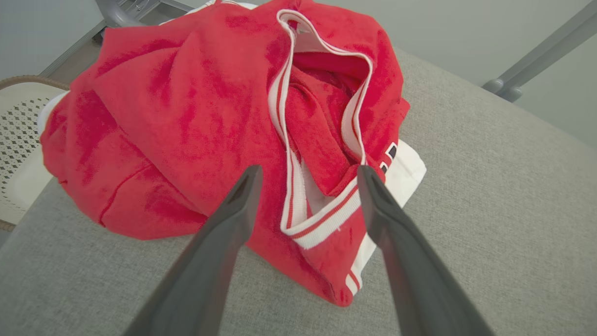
<question>What depth does the camera see the surface at (360, 34) at? In centimeters, please. Answer in JSON.</question>
<answer>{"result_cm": 18.6}</answer>
<question>What depth does the camera see the surface at (39, 51) at? In centimeters, please. Answer in JSON.</question>
<answer>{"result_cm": 46.4}</answer>
<question>What depth does the camera see the surface at (152, 41) at? In centimeters, please. Answer in JSON.</question>
<answer>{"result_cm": 17.9}</answer>
<question>What depth does the camera see the surface at (312, 97) at? In centimeters, please. Answer in JSON.</question>
<answer>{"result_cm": 16.2}</answer>
